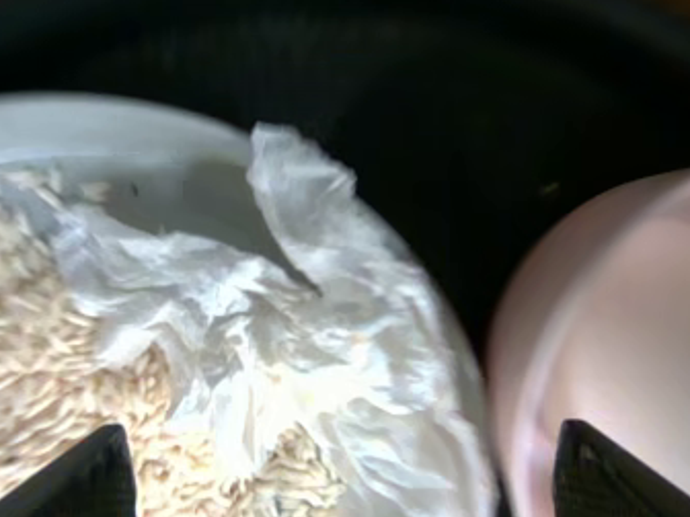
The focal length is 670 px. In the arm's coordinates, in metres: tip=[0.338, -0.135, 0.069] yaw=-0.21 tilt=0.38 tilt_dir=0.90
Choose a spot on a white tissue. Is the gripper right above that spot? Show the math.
White tissue: pixel (294, 353)
Spot straight below the gripper: (300, 339)
Gap right in the image: about -0.001 m
Gap up in the image: about -0.003 m
Image right, in the arm's axes = (cos(yaw), sin(yaw)) = (cos(-0.21), sin(-0.21)) = (0.978, -0.208)
Image up, in the arm's axes = (-sin(yaw), cos(yaw)) = (0.208, 0.978)
Move = gap right * image right + gap up * image up = -0.001 * (0.978, -0.208) + (-0.003) * (0.208, 0.978) = (-0.002, -0.003) m
New position = tip + move = (0.338, -0.135) + (-0.002, -0.003) = (0.336, -0.138) m
Length of the move = sqrt((-0.002)^2 + (-0.003)^2) = 0.004 m
Lined up (within 0.02 m)? 0.004 < 0.02, so yes
